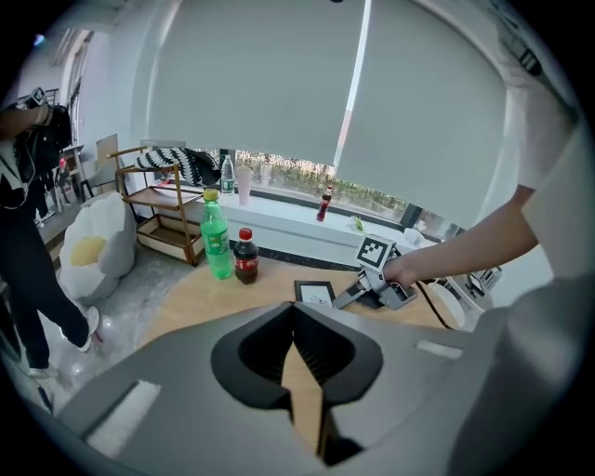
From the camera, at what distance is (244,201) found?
96.2cm

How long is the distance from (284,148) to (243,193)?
0.423m

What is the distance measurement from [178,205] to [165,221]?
2.222 feet

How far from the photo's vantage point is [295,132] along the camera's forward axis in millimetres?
799

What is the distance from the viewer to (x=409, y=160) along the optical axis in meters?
0.777

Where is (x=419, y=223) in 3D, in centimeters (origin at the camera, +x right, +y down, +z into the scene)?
(118.2, -12.4, 108.8)

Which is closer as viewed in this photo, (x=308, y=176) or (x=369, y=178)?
(x=369, y=178)

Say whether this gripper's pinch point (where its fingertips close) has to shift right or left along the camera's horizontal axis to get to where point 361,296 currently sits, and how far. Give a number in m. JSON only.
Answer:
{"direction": "right", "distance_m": 0.139}

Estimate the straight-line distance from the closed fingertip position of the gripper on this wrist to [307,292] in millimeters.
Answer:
294

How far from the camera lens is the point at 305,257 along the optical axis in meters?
1.088

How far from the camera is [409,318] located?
34.3 cm

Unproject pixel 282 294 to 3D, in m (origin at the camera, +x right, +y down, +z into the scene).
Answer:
(-0.040, 0.161, 0.371)

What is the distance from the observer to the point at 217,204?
0.905 ft

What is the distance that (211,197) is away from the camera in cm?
25.2

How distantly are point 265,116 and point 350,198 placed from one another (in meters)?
0.940

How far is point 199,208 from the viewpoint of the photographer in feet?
3.058

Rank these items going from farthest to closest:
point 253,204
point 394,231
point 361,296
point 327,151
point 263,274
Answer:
1. point 394,231
2. point 253,204
3. point 327,151
4. point 263,274
5. point 361,296

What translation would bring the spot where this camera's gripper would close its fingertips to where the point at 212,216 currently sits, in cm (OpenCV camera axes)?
(-19.0, -9.8, 16.6)

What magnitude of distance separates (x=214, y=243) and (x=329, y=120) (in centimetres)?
96.6

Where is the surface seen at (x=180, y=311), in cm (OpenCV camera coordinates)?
(-27.8, 18.1, 25.5)

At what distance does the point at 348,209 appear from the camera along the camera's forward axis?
46.19 inches

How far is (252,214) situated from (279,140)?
536 mm

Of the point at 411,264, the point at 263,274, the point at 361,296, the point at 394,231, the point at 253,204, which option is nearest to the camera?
the point at 411,264

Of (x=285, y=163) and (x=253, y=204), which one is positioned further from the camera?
(x=285, y=163)

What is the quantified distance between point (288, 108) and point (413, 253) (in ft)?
3.376

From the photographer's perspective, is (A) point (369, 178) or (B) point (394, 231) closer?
(A) point (369, 178)

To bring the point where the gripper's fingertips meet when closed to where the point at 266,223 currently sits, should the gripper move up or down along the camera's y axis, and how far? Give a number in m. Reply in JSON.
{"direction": "up", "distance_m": 0.143}
